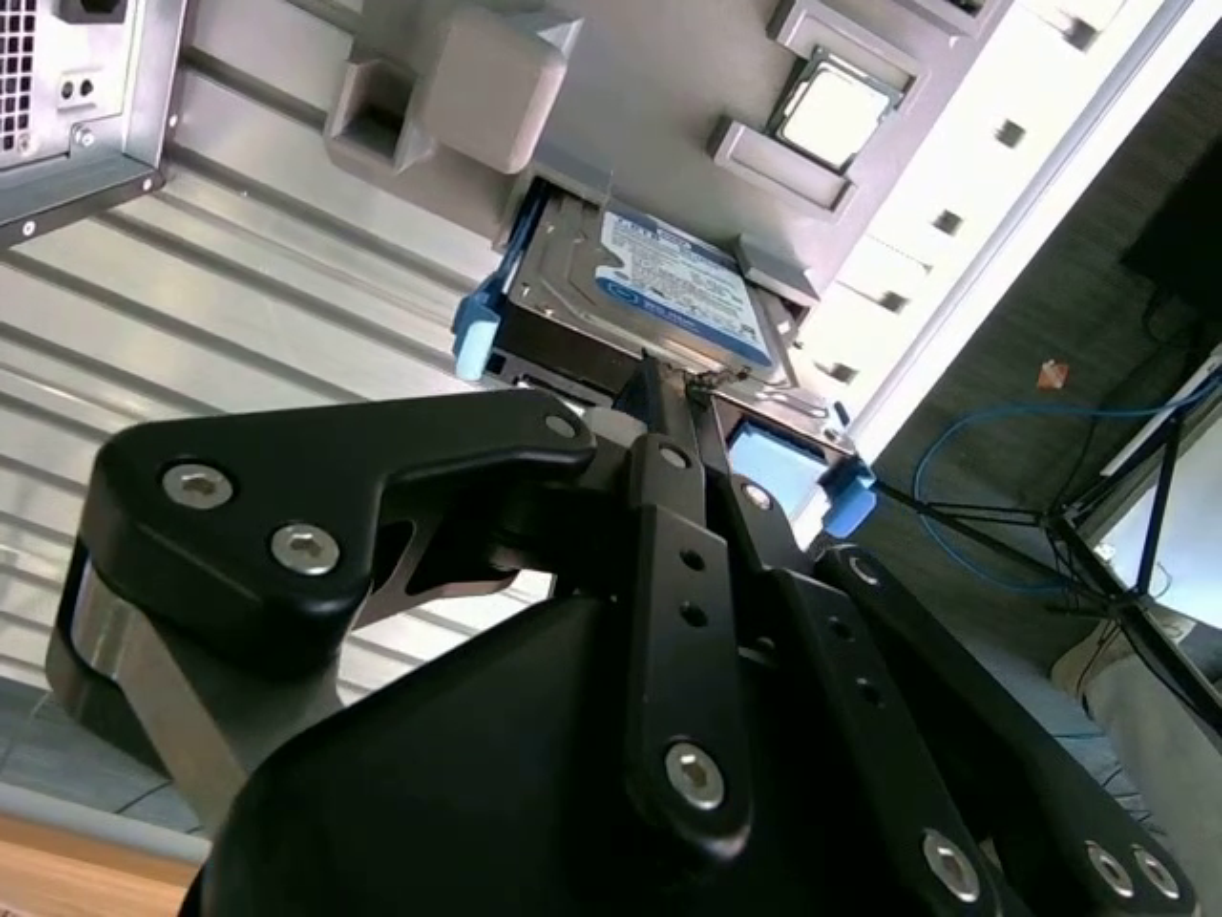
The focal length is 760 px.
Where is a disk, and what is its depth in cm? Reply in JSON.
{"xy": [659, 287], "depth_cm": 23.7}
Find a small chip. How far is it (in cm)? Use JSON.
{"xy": [835, 115], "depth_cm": 28.6}
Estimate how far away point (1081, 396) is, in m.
1.241
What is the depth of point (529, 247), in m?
0.218
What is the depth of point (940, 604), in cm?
147.4
